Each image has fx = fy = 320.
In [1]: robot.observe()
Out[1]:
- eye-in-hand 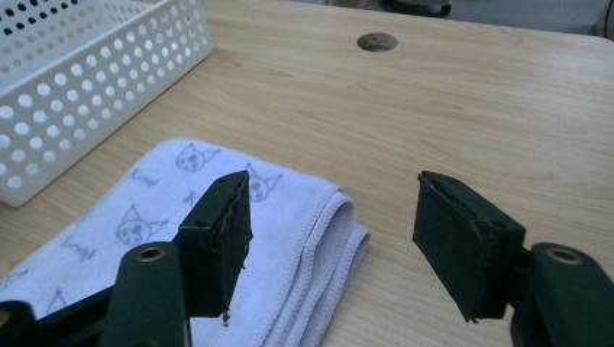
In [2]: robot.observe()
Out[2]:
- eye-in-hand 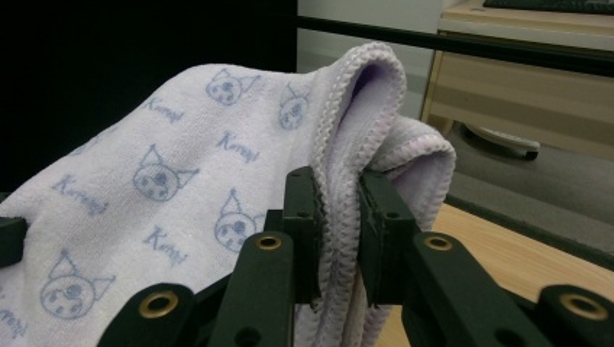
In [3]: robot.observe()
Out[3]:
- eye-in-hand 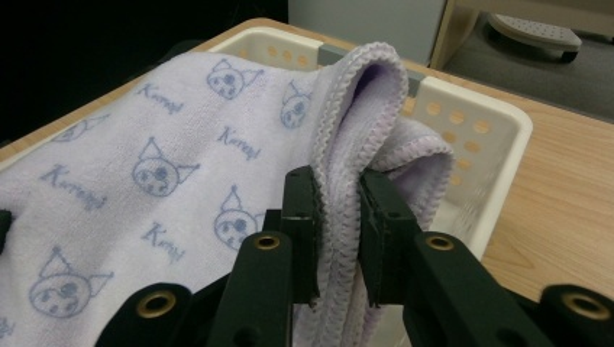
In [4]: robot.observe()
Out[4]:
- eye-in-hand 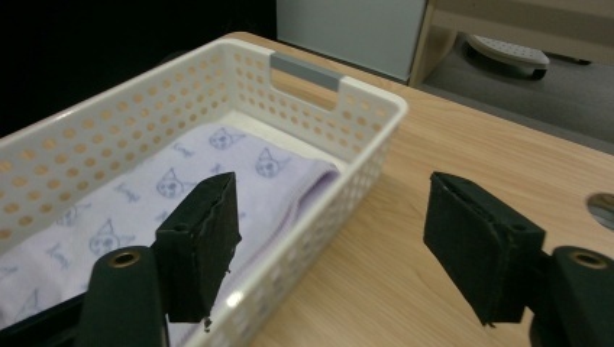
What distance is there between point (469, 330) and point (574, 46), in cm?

122.4

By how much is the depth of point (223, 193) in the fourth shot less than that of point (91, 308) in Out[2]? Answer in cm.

3.4

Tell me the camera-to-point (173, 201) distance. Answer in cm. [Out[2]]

14.1

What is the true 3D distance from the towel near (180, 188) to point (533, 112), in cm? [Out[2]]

137.9

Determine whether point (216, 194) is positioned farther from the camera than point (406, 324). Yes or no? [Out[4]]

no

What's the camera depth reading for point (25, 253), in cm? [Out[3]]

11.0

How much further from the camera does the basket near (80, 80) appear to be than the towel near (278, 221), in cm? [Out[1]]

7.1

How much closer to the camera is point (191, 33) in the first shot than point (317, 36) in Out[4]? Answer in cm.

112.6

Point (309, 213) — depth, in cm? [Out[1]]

18.1

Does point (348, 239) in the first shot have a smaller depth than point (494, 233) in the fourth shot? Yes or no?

no

